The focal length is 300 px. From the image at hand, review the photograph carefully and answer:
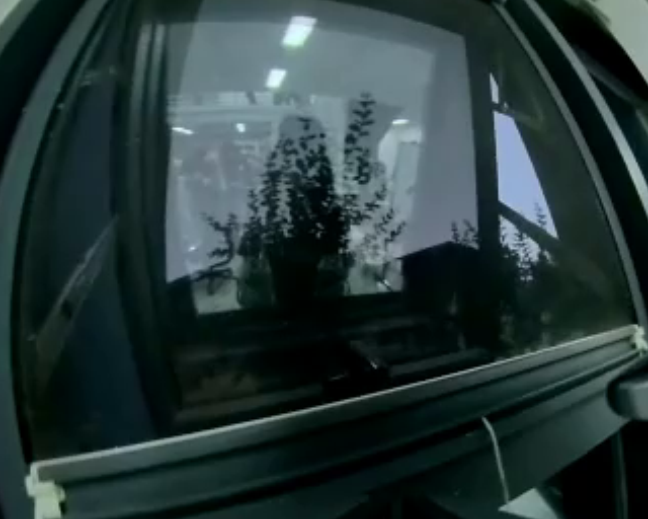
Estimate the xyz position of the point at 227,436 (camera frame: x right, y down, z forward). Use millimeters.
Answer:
(-65, 105, 170)

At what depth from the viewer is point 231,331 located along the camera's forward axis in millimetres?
209

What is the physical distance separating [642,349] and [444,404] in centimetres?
34.0

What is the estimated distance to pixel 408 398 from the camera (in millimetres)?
199

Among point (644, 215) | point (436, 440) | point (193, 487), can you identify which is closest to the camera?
point (193, 487)

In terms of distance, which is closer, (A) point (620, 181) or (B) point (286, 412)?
(B) point (286, 412)

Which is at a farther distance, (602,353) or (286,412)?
(602,353)

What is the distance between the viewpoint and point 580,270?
0.989 ft

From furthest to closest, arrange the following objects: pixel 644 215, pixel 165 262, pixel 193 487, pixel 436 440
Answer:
1. pixel 644 215
2. pixel 165 262
3. pixel 436 440
4. pixel 193 487

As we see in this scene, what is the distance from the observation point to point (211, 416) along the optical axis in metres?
0.183

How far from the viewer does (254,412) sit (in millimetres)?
187

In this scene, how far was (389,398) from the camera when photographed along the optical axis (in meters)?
0.197

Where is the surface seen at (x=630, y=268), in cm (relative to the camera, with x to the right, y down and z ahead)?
(43.2, -1.6, 31.0)

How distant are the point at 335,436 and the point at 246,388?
0.068m

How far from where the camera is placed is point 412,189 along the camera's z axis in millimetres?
291

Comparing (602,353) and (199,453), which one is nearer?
(199,453)

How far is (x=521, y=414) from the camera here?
0.198 meters

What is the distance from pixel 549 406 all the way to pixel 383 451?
17.1 centimetres

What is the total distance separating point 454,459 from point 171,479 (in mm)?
196

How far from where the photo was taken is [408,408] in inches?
7.69

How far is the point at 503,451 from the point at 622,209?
42.3 cm

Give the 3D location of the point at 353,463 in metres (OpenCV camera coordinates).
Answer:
(0.014, 0.131, 0.169)

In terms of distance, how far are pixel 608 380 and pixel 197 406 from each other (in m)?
0.403
